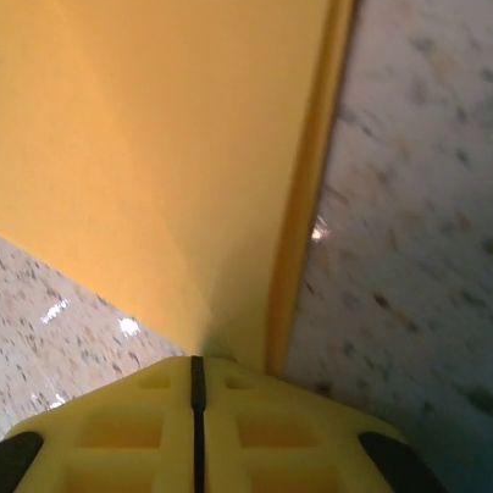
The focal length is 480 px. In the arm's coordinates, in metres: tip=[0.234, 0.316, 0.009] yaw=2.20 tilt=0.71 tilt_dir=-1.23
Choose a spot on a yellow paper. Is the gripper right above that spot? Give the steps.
Yellow paper: at (164, 44)
Where the gripper would land: (206, 376)
Error right in the picture: about -0.006 m
Error up in the picture: about 0.063 m
Picture right, in the arm's axes = (cos(yaw), sin(yaw)) = (cos(2.20), sin(2.20)) = (-0.589, 0.808)
Picture up, in the arm's axes = (-sin(yaw), cos(yaw)) = (-0.808, -0.589)
Move = error right * picture right + error up * picture up = -0.006 * (-0.589, 0.808) + 0.063 * (-0.808, -0.589) = (-0.047, -0.042) m
Target = tip + move = (0.234, 0.316) + (-0.047, -0.042) = (0.187, 0.274) m
Distance to move = sqrt((-0.047)^2 + (-0.042)^2) = 0.063 m
Lined up (within 0.02 m)? 0.063 >= 0.02, so no
